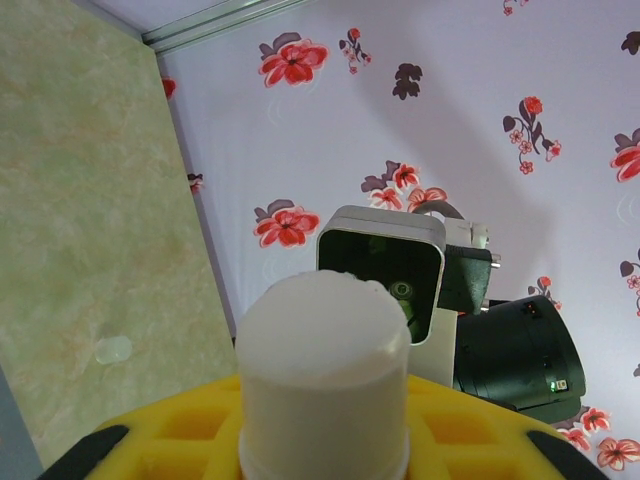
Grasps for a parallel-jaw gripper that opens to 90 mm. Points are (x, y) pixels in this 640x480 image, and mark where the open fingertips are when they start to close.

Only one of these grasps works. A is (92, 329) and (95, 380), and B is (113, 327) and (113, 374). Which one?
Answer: B

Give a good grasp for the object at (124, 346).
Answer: [[109, 327], [114, 375]]

